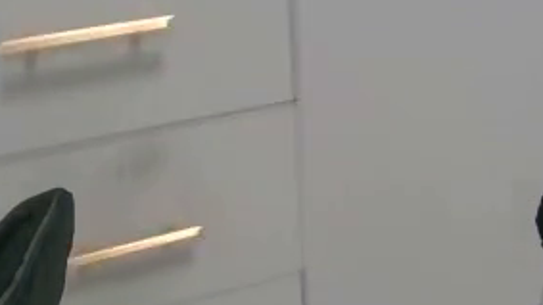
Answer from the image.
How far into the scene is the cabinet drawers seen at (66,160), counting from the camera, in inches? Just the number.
24.8
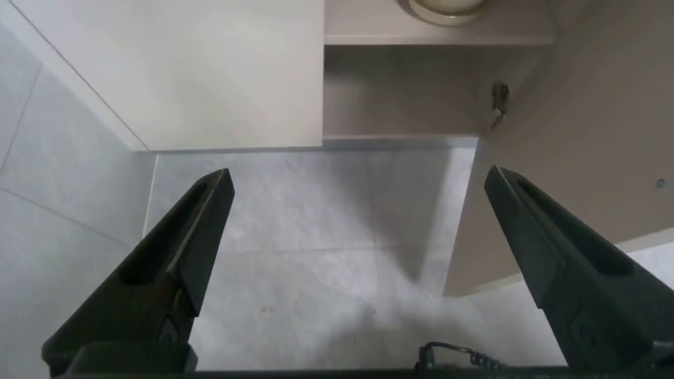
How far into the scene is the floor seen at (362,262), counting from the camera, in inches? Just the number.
32.1
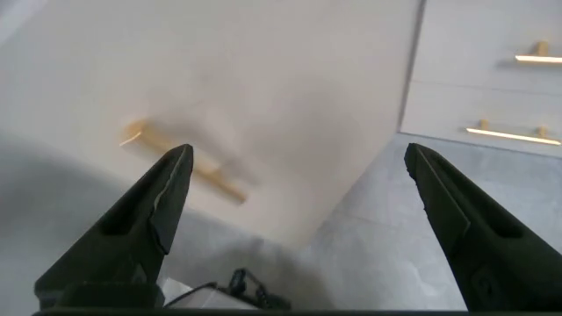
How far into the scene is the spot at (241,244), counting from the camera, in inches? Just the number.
33.0
